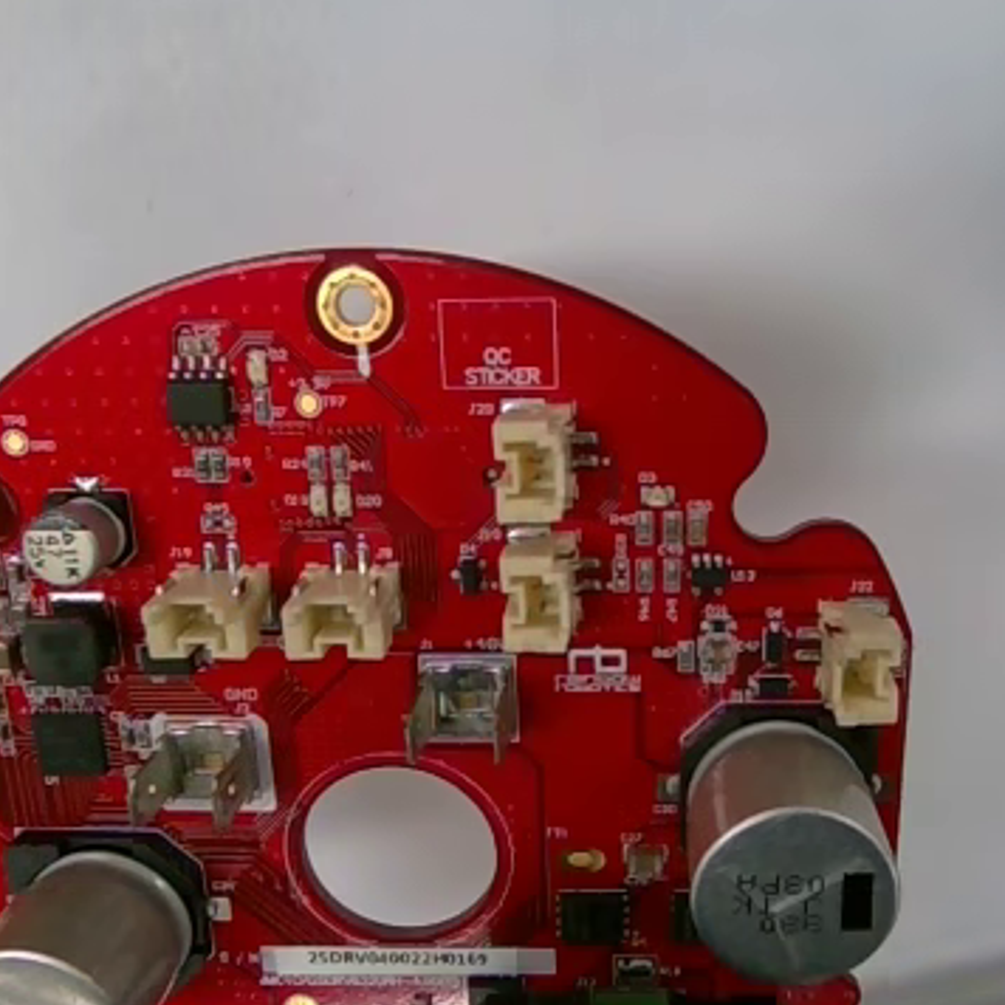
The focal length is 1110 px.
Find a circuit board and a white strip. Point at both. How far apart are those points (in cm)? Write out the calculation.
Circuit board: at (213, 563), depth ≈ 9.9 cm
White strip: at (275, 964), depth ≈ 11.0 cm
Offset in the image plane ≈ 4.0 cm
Depth offset = 11.0 - 9.9 = 1.1 cm
Straight-line distance = sqrt(offset in the image plane^2 + depth offset^2) = sqrt(4.0^2 + 1.1^2) = 4.1 cm
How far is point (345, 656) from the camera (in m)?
0.101
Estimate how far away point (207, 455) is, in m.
0.096
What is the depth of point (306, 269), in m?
0.091
